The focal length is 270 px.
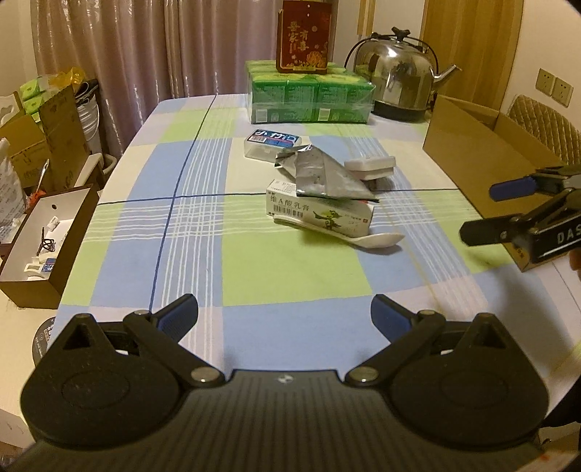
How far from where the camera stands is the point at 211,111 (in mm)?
582

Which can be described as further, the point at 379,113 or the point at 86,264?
the point at 379,113

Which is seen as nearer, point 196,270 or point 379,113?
point 196,270

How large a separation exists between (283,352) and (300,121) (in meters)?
0.476

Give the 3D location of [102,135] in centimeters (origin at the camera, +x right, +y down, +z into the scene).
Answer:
(-112.3, -59.7, 129.2)

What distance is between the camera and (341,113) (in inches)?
21.43

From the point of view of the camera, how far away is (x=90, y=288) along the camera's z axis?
9.31 inches

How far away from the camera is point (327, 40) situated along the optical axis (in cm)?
46.6

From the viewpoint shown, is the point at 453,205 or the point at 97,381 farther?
the point at 453,205

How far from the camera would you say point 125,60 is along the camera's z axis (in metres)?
1.071

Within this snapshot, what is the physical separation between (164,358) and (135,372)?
0.035 feet

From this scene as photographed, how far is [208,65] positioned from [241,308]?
4.847 feet

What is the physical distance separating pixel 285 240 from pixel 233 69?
140.3cm

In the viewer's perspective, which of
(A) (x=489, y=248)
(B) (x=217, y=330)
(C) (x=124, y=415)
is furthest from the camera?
(A) (x=489, y=248)

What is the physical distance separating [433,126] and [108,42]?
5.309ft

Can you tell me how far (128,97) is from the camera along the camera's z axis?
4.027ft

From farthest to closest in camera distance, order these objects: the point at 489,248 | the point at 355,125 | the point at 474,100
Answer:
1. the point at 474,100
2. the point at 355,125
3. the point at 489,248

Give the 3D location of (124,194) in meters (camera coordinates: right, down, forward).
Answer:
(-0.242, -0.058, 0.351)

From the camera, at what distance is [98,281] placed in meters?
0.245

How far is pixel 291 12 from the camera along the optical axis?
0.410 meters

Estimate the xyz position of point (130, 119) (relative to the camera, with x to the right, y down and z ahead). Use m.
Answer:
(-0.931, -0.680, 1.320)

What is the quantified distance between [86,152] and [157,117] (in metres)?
0.873

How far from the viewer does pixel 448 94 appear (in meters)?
0.743
